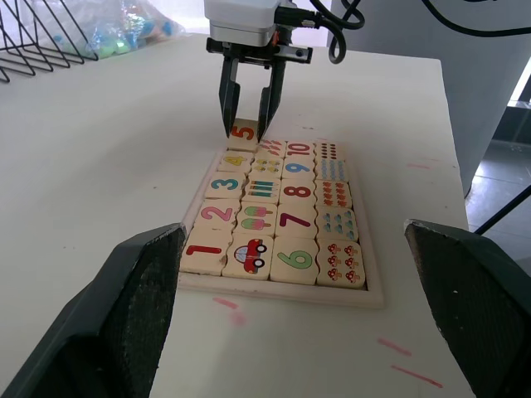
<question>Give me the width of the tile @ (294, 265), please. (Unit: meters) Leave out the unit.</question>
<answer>0.026</answer>
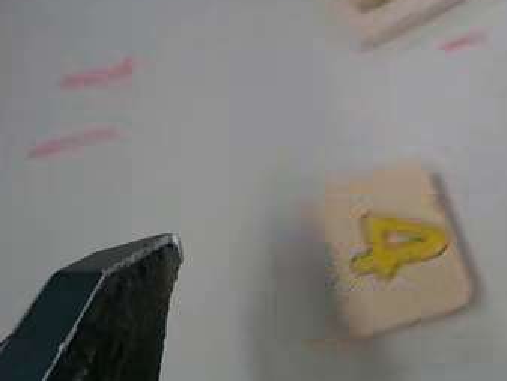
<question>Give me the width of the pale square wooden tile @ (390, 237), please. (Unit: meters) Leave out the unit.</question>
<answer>0.028</answer>
